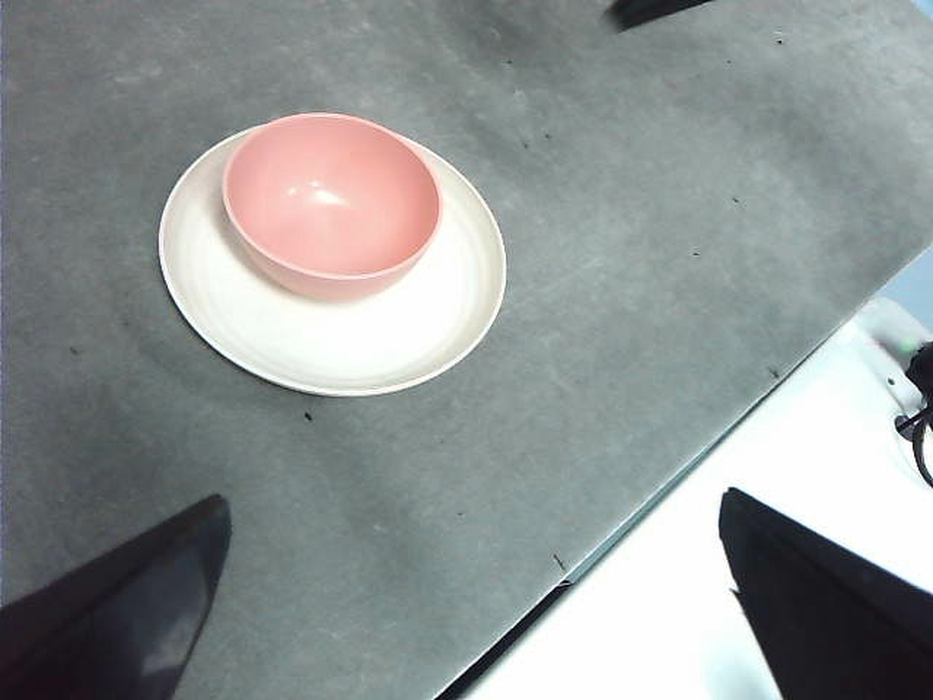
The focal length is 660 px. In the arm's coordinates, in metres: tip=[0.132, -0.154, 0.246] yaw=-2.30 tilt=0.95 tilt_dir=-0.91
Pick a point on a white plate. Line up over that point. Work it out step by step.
White plate: pixel (381, 343)
Going straight down, the gripper lands at: (365, 674)
Offset right in the picture ≈ -0.007 m (measured parallel to the ground, though from here the point appears right of the landing spot)
Offset up in the picture ≈ 0.176 m
Picture right, in the arm's axes = (cos(yaw), sin(yaw)) = (cos(-2.30), sin(-2.30)) = (-0.666, -0.746)
Picture up, in the arm's axes = (-sin(yaw), cos(yaw)) = (0.746, -0.666)
Move = offset right × picture right + offset up × picture up = -0.007 × (-0.666, -0.746) + 0.176 × (0.746, -0.666) = (0.136, -0.112) m
New position = tip + move = (0.132, -0.154) + (0.136, -0.112) = (0.268, -0.266) m
Length of the move = √(0.136² + (-0.112)²) = 0.176 m
Lined up before moving (within 0.02 m)? 0.176 ≥ 0.02, so no
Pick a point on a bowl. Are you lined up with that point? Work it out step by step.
Bowl: pixel (331, 200)
Going straight down, the gripper lands at: (365, 674)
Offset right in the picture ≈ -0.047 m
Offset up in the picture ≈ 0.273 m
Picture right, in the arm's axes = (cos(yaw), sin(yaw)) = (cos(-2.30), sin(-2.30)) = (-0.666, -0.746)
Picture up, in the arm's axes = (-sin(yaw), cos(yaw)) = (0.746, -0.666)
Move = offset right × picture right + offset up × picture up = -0.047 × (-0.666, -0.746) + 0.273 × (0.746, -0.666) = (0.235, -0.147) m
New position = tip + move = (0.132, -0.154) + (0.235, -0.147) = (0.367, -0.301) m
Length of the move = √(0.235² + (-0.147)²) = 0.277 m
Lined up (within 0.02 m)? 0.277 ≥ 0.02, so no
